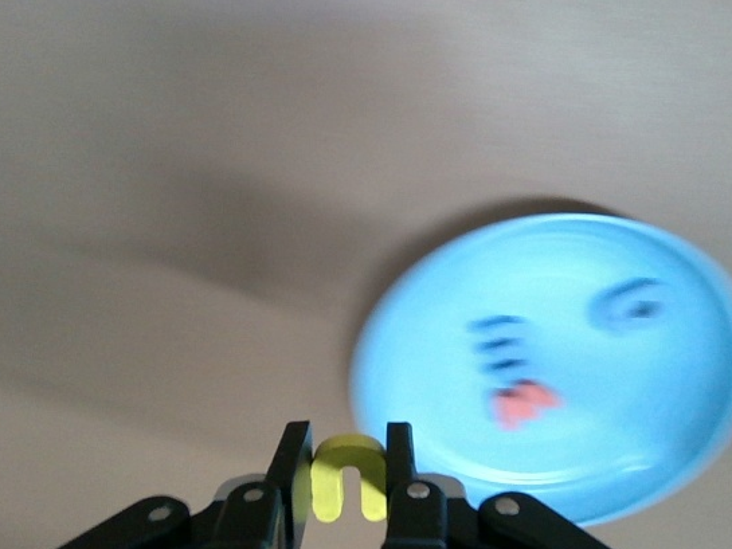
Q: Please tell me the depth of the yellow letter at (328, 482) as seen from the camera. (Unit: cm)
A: 15.1 cm
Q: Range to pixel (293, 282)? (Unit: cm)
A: 27.3 cm
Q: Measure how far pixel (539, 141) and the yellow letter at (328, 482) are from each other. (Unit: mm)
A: 171 mm
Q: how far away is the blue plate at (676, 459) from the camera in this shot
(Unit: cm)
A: 27.9 cm
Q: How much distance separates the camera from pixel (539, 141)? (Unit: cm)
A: 23.3 cm
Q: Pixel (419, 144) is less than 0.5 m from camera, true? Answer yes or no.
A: Yes
